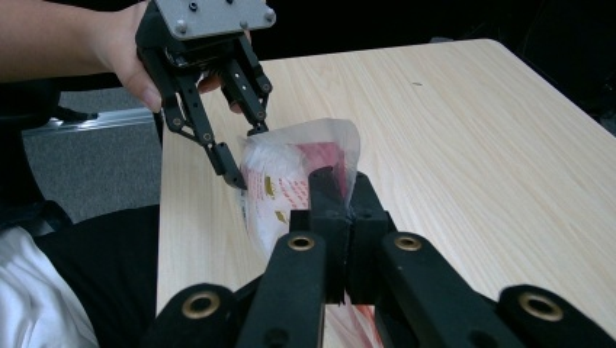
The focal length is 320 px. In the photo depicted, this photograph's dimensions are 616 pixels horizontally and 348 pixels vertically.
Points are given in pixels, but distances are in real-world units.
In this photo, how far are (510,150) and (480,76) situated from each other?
16.8 centimetres

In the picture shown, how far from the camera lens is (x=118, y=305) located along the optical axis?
1.135 feet

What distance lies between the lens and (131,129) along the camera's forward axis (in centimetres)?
125.9

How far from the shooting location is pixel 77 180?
1.10m

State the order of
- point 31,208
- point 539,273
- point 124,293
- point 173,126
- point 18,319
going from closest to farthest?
1. point 173,126
2. point 18,319
3. point 539,273
4. point 124,293
5. point 31,208

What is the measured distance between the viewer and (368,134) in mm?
419

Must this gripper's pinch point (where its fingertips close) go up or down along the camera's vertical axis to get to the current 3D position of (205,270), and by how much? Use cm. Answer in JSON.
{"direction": "down", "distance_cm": 8.5}

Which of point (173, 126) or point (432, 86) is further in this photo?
point (432, 86)

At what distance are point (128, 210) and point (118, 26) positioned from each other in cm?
26.7

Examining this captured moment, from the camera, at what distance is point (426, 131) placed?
1.401 ft

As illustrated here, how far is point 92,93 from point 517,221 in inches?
63.57

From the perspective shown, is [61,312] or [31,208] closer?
[61,312]

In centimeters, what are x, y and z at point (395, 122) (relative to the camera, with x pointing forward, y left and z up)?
(43.6, -12.2, 7.1)

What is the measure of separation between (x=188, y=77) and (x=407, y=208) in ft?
0.84

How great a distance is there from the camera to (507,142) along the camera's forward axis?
16.52 inches

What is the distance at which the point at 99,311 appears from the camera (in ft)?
1.09

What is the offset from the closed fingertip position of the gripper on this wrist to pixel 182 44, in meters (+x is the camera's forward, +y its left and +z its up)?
(0.092, 0.090, 0.091)

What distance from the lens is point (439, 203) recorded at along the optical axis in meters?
0.35

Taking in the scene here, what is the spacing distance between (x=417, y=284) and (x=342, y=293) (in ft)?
0.10

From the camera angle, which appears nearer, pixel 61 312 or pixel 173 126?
pixel 173 126

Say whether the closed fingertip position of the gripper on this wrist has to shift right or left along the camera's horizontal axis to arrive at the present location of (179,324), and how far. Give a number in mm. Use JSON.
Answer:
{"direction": "left", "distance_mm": 30}

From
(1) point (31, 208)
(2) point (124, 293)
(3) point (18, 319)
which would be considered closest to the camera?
(3) point (18, 319)

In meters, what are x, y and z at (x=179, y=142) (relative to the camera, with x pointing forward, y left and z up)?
(0.399, 0.162, 0.039)

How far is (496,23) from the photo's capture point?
4.247ft

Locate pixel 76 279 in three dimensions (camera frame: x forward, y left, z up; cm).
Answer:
(33.9, 25.0, -11.5)

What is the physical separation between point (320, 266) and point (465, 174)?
1.213 ft

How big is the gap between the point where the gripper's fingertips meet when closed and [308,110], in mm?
345
